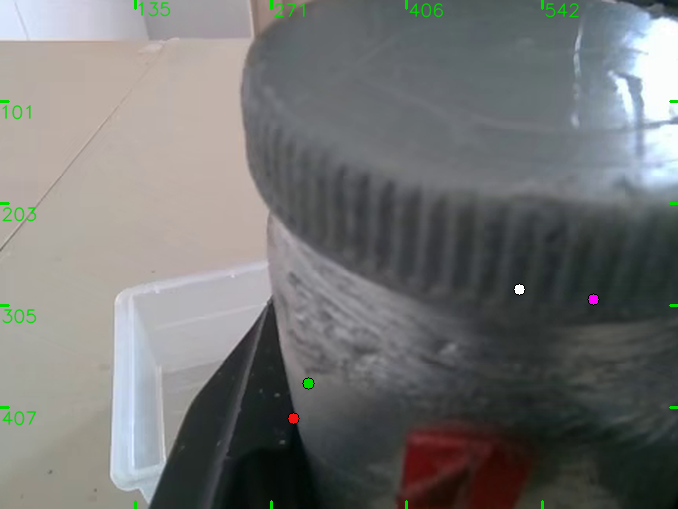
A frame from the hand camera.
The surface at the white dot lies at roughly 2 in from the camera.
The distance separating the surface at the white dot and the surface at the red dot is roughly 1 in.
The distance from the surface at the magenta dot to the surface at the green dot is 1 in.
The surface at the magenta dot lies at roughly 2 in from the camera.
